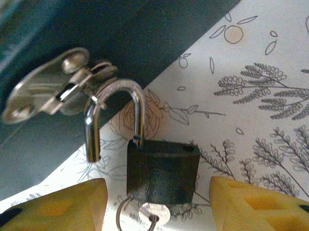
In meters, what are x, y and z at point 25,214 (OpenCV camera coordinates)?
(-0.043, 0.033, 0.062)

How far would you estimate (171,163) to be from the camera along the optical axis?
8.3cm

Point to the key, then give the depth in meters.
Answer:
(153, 212), 0.098 meters

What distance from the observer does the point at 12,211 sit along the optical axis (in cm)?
6.4

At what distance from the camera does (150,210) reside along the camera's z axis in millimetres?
99

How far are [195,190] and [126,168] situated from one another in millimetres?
39

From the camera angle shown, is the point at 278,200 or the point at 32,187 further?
the point at 32,187

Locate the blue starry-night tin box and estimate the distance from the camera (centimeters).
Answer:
[121, 29], 5.9 centimeters

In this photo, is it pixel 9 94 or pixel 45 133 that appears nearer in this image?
pixel 9 94

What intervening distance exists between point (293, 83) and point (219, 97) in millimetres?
35

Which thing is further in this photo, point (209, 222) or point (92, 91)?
point (209, 222)

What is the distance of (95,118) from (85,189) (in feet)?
0.109

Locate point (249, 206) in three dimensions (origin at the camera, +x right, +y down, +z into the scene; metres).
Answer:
(0.032, 0.031, 0.063)

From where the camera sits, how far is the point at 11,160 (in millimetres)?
75

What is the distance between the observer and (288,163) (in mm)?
89

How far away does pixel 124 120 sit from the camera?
0.104m

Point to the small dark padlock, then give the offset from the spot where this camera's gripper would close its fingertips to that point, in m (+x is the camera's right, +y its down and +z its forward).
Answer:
[163, 170], offset (0.002, -0.011, -0.010)

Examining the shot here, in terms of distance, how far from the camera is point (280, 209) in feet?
0.208

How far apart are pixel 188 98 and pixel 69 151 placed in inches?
2.77

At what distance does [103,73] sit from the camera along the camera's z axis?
2.54 inches
